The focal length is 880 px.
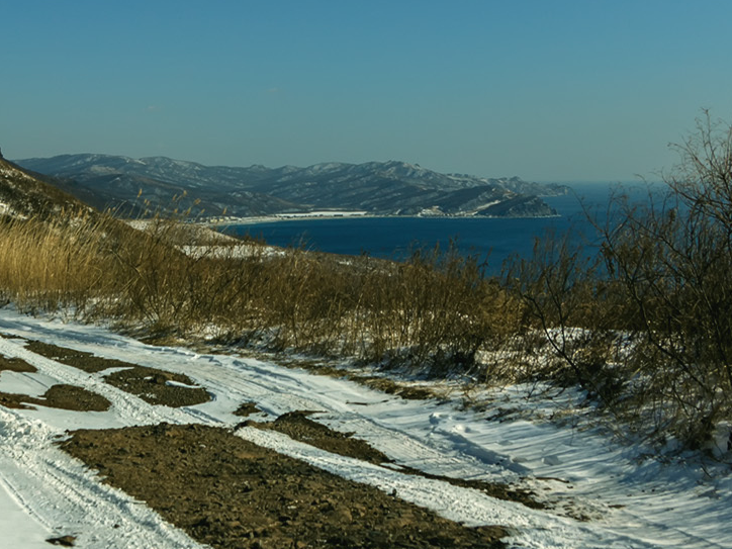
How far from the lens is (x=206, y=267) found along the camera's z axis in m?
15.1

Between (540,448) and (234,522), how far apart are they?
123 inches

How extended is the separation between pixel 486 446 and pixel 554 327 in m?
3.20

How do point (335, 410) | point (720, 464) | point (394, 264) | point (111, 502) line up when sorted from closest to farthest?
point (111, 502) → point (720, 464) → point (335, 410) → point (394, 264)

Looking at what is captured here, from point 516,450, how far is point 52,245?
1285cm

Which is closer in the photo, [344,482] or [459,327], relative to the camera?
[344,482]

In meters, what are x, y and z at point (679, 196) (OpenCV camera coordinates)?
(2.67, -0.70, 8.42)

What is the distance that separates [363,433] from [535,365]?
2432 millimetres

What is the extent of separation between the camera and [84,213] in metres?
18.2

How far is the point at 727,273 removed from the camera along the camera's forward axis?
797cm

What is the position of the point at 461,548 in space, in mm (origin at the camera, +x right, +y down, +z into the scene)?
(459, 1415, 4884)

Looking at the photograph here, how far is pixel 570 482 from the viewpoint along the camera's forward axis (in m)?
6.64

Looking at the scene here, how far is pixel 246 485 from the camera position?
19.1 ft

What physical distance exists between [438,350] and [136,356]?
3.86 m

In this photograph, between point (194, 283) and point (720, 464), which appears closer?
point (720, 464)

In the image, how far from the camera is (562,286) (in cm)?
1073

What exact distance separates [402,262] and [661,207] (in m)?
4.30

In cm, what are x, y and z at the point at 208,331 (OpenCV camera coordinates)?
(-247, 89, 1370)

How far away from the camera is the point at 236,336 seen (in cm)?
1321

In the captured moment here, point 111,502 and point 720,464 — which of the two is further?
point 720,464

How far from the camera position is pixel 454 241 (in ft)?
40.4

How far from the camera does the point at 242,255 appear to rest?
599 inches

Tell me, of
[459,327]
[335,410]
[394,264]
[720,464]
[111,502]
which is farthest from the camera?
[394,264]
